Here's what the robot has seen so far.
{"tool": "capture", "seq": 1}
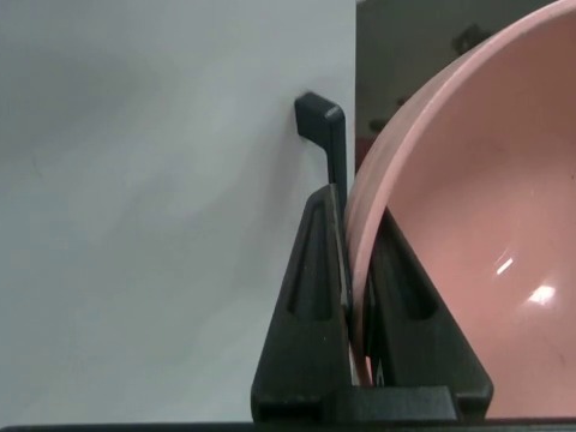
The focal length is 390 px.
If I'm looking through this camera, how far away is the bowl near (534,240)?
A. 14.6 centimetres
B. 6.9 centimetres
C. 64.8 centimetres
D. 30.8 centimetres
A
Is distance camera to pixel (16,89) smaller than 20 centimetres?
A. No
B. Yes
B
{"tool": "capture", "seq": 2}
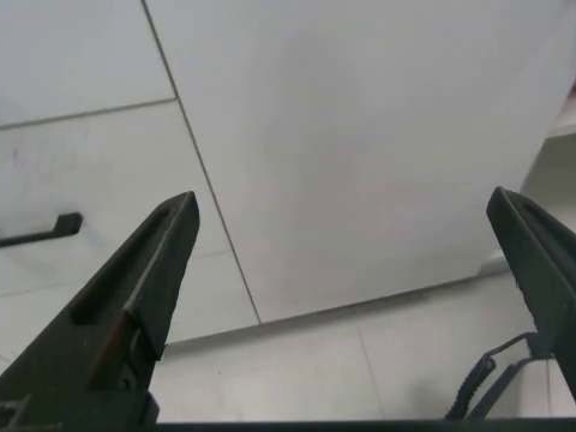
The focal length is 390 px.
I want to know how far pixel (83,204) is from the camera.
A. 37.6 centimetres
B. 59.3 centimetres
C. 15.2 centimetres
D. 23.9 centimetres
A
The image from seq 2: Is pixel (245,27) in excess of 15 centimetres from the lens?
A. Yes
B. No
A
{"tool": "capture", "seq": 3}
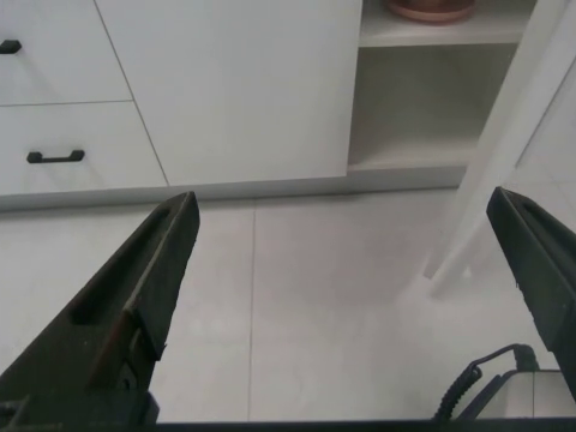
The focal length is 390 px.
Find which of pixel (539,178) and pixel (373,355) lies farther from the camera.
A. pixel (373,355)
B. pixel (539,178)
B
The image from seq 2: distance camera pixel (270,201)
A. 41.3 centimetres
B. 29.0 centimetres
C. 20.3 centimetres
A
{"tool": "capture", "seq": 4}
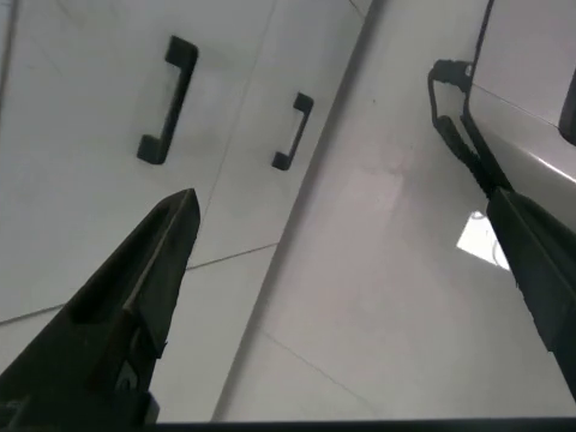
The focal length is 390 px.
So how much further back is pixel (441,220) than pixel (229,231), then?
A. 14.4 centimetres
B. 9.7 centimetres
A
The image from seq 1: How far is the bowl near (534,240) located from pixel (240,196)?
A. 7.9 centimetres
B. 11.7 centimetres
B
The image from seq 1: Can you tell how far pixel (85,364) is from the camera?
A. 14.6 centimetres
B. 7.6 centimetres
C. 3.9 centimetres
A
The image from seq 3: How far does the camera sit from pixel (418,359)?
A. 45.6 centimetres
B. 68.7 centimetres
B
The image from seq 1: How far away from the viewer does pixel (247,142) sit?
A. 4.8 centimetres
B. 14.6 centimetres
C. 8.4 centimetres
B
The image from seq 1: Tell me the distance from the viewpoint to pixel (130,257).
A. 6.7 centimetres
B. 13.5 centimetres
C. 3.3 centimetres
B
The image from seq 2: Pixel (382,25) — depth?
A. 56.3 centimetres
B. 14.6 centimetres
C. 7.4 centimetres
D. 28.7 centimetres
D
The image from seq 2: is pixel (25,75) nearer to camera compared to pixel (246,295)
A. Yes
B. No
A
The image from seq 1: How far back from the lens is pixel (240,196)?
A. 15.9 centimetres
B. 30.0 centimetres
A
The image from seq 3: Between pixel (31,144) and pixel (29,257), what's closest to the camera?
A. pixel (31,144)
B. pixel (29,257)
A
